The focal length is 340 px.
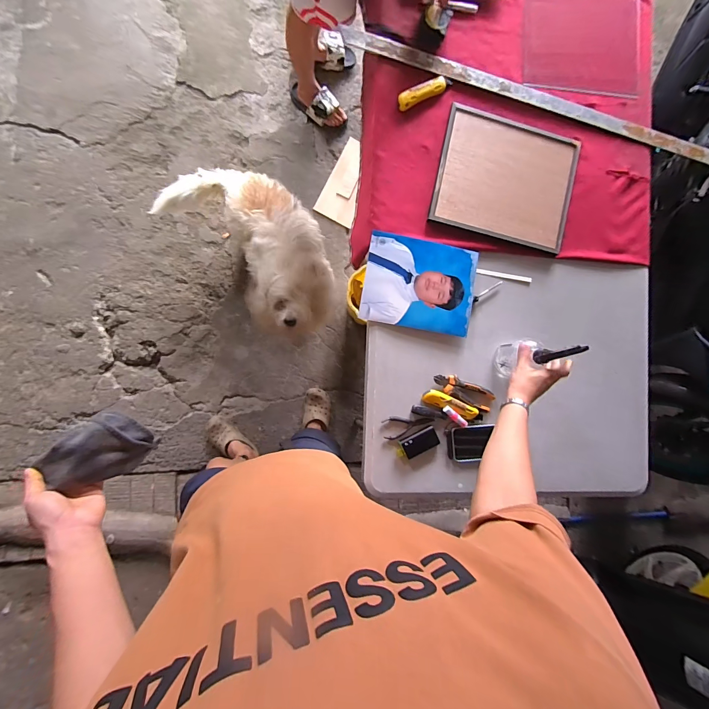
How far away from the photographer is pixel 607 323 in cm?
81.8

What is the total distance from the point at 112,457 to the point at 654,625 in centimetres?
168.8

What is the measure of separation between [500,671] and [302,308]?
2.647ft

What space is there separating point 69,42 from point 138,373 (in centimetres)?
134.7

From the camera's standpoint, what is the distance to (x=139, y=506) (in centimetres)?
136.4

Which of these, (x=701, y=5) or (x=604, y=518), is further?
(x=604, y=518)

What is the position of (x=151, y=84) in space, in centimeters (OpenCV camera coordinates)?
(-83.8, -111.1, 139.7)

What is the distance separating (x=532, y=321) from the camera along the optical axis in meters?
0.811

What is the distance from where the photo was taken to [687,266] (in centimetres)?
122.8

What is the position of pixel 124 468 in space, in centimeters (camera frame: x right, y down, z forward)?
(-36.9, 18.2, 54.4)

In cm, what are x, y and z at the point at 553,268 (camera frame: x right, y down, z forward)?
(47.7, -20.7, 81.2)

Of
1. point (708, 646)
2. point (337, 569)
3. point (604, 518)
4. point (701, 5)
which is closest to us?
point (337, 569)

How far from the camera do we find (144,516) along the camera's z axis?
1.357m

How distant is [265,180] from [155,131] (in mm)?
668

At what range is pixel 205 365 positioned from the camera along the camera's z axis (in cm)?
139.7

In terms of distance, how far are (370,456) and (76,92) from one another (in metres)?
1.806

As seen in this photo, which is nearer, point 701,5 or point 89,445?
point 89,445

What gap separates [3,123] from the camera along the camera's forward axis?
4.312 ft

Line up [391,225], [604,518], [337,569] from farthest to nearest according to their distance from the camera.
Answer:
1. [604,518]
2. [391,225]
3. [337,569]

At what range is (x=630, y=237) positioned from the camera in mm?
828

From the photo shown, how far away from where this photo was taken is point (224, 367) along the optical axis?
141.1 centimetres

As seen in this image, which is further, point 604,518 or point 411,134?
point 604,518

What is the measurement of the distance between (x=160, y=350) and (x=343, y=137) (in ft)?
3.907
